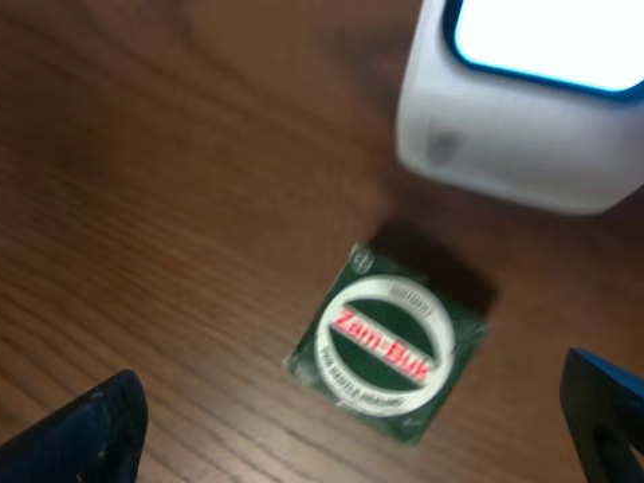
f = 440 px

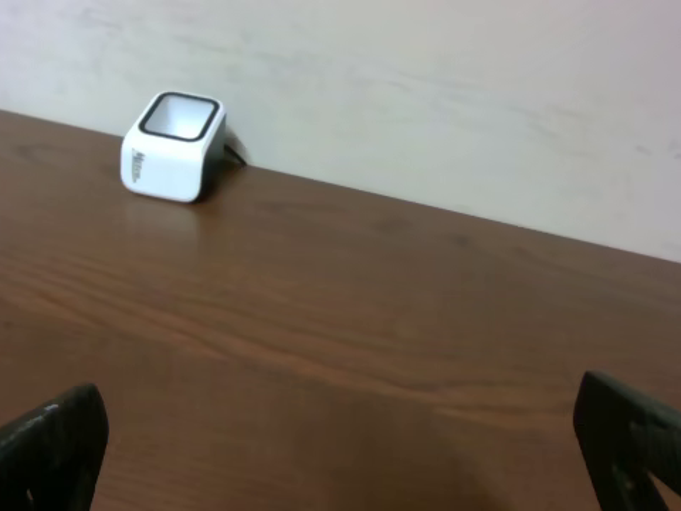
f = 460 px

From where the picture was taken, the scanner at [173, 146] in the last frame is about four hundred seventy-six millimetres away.
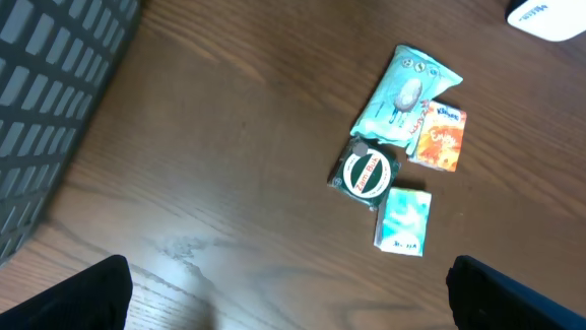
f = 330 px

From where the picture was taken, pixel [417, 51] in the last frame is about three hundred ninety-three millimetres away.
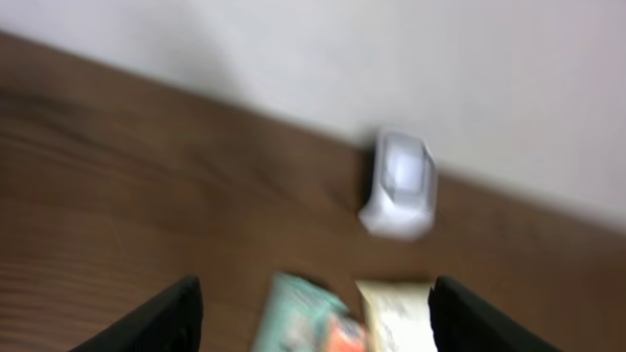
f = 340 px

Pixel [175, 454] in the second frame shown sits two hundred fifty-six millimetres from the camera.
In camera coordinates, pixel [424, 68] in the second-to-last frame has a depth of three hundred seventy-nine millimetres.
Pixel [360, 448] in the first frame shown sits two hundred millimetres from the camera.
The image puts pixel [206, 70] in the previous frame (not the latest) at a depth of three hundred eighty millimetres.
